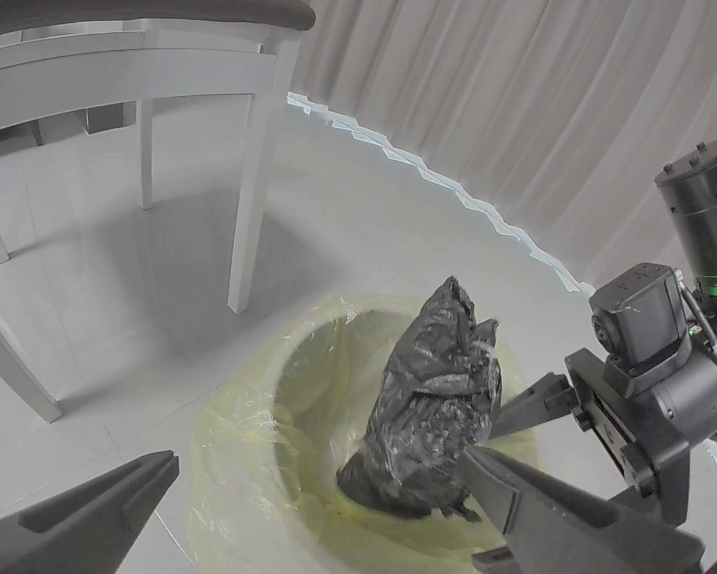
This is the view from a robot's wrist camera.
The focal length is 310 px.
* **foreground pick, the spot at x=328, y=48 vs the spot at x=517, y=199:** spot at x=517, y=199
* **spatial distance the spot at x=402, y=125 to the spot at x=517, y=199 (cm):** 63
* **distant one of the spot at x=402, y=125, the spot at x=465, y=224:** spot at x=402, y=125
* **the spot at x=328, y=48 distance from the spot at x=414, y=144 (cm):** 73
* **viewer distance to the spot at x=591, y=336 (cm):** 98
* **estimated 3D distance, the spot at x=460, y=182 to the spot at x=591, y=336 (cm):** 85
